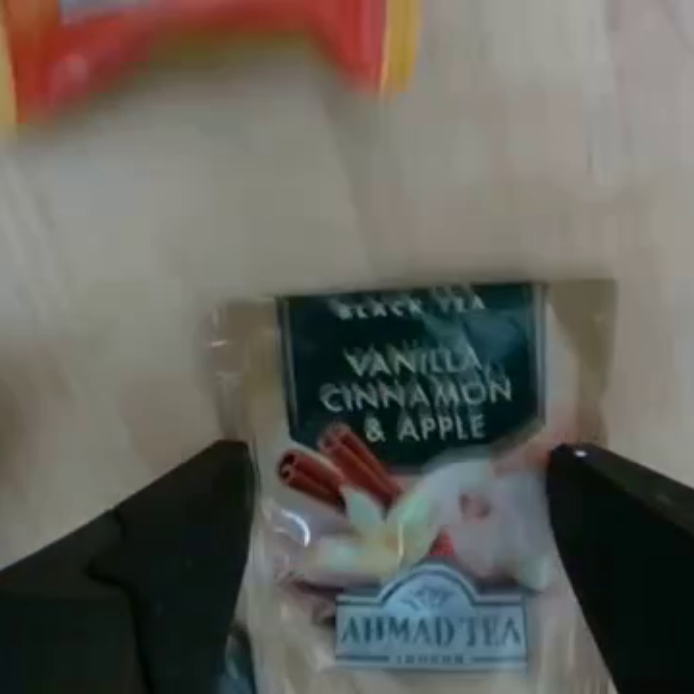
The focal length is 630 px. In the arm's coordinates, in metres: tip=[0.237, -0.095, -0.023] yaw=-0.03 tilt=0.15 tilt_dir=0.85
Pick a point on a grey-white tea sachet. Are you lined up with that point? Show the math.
Grey-white tea sachet: at (417, 480)
Spot straight below the gripper: (401, 454)
Error right in the picture ≈ 0.001 m
Error up in the picture ≈ 0.001 m
Picture right, in the arm's axes = (cos(yaw), sin(yaw)) = (cos(-0.03), sin(-0.03)) = (1.000, -0.030)
Picture up, in the arm's axes = (-sin(yaw), cos(yaw)) = (0.030, 1.000)
Move = error right × picture right + error up × picture up = 0.001 × (1.000, -0.030) + 0.001 × (0.030, 1.000) = (0.001, 0.001) m
New position = tip + move = (0.237, -0.095) + (0.001, 0.001) = (0.238, -0.094) m
Length of the move = √(0.001² + 0.001²) = 0.001 m
Lined up (within 0.02 m)? 0.001 < 0.02, so yes
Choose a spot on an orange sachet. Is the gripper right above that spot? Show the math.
Orange sachet: at (105, 35)
Spot straight below the gripper: (401, 454)
Error right in the picture ≈ -0.041 m
Error up in the picture ≈ 0.064 m
Picture right, in the arm's axes = (cos(yaw), sin(yaw)) = (cos(-0.03), sin(-0.03)) = (1.000, -0.030)
Picture up, in the arm's axes = (-sin(yaw), cos(yaw)) = (0.030, 1.000)
Move = error right × picture right + error up × picture up = -0.041 × (1.000, -0.030) + 0.064 × (0.030, 1.000) = (-0.039, 0.065) m
New position = tip + move = (0.237, -0.095) + (-0.039, 0.065) = (0.198, -0.030) m
Length of the move = √((-0.039)² + 0.065²) = 0.076 m
Lined up (within 0.02 m)? 0.076 ≥ 0.02, so no
